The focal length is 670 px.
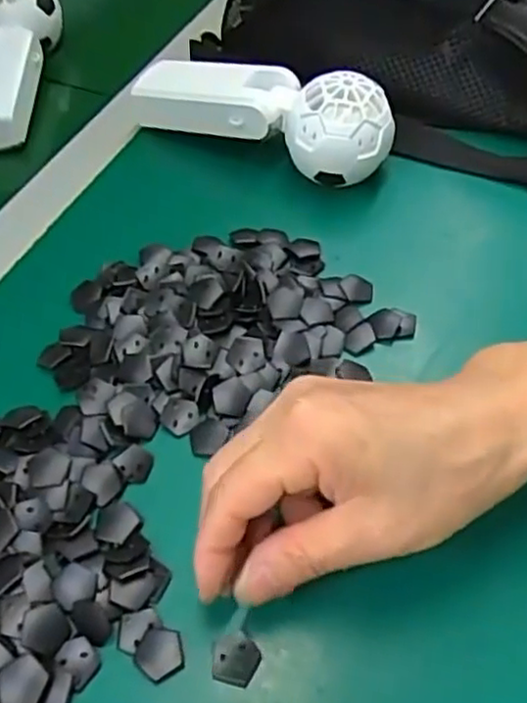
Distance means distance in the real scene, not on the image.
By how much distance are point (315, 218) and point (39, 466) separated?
0.213 metres

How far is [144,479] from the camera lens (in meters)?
0.302

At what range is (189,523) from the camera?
0.290 m

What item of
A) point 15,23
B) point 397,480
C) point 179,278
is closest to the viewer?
point 397,480

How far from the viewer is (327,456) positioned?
0.220 meters

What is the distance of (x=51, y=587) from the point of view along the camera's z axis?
10.39 inches

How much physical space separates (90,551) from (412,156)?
1.024ft

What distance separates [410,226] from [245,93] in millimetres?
126

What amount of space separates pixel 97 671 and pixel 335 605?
9.7 centimetres

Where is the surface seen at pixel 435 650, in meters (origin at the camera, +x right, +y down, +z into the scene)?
(0.067, 0.118, 0.264)

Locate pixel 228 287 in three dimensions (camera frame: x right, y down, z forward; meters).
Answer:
(-0.019, -0.034, 0.354)

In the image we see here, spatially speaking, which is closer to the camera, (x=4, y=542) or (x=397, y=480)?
(x=397, y=480)

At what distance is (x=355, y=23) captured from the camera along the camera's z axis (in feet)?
1.508

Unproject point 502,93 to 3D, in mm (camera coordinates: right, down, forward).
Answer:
(149, -161, 431)

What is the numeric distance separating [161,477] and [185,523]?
25 mm

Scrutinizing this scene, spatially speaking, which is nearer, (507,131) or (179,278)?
(179,278)

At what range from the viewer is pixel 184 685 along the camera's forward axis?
249 millimetres

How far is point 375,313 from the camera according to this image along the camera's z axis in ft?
1.162

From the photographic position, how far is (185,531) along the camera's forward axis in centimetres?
28.7

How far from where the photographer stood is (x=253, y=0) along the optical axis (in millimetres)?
469

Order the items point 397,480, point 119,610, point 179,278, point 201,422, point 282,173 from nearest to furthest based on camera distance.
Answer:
point 397,480, point 119,610, point 201,422, point 179,278, point 282,173

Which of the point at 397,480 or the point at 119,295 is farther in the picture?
the point at 119,295

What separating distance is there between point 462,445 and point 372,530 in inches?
1.62
